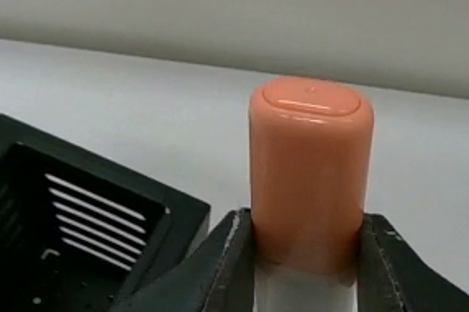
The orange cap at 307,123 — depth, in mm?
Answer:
119 mm
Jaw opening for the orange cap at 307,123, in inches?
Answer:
0.9 in
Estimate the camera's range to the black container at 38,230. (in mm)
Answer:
335 mm
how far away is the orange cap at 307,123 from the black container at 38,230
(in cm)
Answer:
26.2 cm
